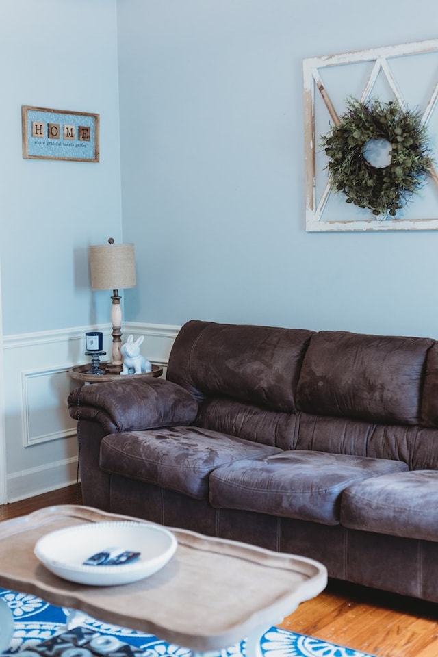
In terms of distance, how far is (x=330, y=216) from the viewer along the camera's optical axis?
393 centimetres

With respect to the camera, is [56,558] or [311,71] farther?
[311,71]

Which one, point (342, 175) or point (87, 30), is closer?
point (342, 175)

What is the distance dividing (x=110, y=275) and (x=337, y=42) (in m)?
1.63

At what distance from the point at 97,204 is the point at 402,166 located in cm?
191

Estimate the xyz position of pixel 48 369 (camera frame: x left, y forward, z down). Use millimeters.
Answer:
(922, 4414, 224)

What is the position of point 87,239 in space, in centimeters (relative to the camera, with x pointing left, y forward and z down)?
(75, 464, -51)

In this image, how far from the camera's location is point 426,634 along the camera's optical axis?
269 centimetres

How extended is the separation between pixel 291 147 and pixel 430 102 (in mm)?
773

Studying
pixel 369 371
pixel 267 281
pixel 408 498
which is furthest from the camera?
pixel 267 281

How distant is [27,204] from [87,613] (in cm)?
276

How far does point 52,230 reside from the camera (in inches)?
175

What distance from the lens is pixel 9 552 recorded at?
7.72 feet

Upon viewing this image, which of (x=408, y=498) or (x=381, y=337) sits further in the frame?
(x=381, y=337)

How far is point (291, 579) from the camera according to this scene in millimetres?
2104

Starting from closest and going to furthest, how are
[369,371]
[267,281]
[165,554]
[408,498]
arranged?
[165,554] → [408,498] → [369,371] → [267,281]

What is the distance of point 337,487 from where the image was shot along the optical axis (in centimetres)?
291

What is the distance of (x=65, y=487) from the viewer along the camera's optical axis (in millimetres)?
4527

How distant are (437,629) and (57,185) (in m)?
2.97

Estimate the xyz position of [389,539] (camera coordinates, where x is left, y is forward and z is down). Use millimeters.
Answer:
(-585, 2803, 727)

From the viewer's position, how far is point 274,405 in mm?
3711

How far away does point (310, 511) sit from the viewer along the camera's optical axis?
2918mm

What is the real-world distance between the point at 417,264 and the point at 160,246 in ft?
5.25
